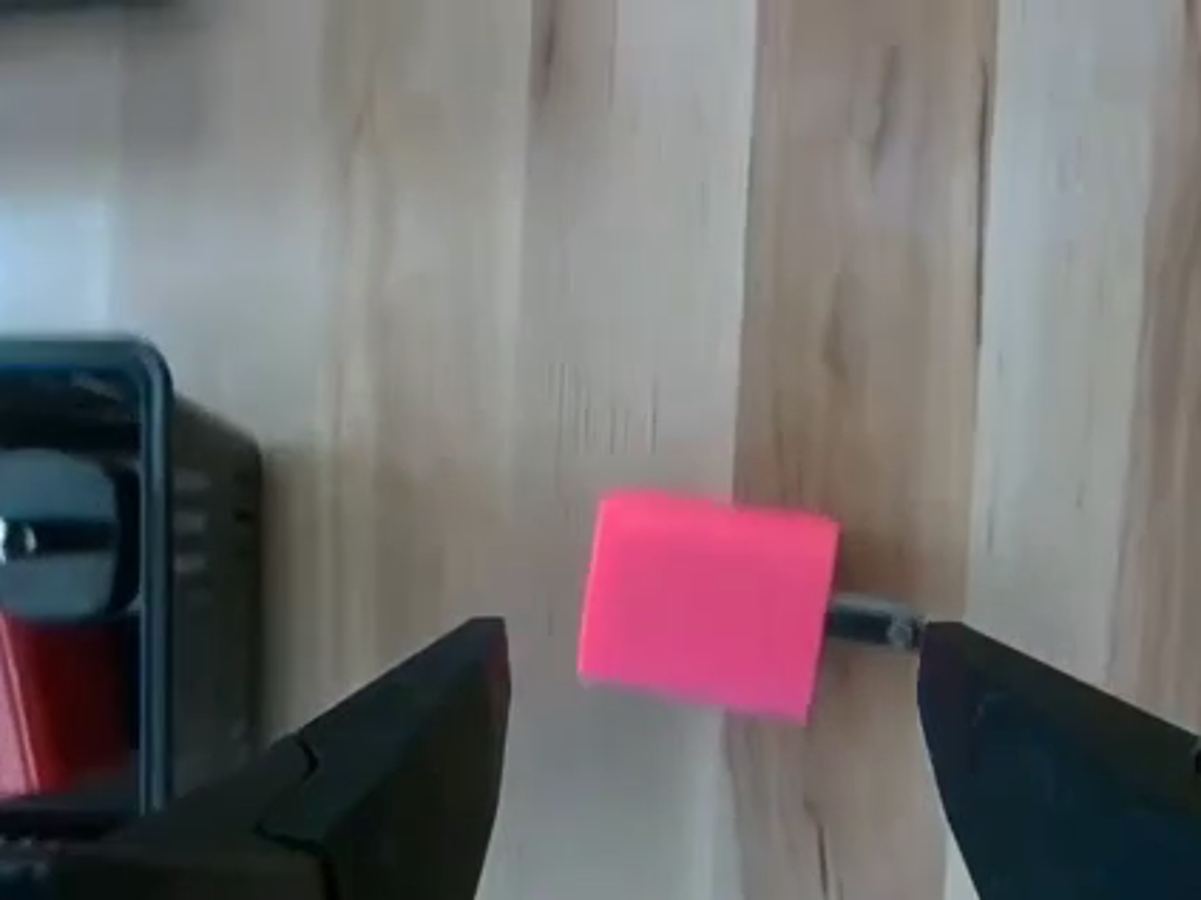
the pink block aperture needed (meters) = 0.038
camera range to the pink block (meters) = 0.148
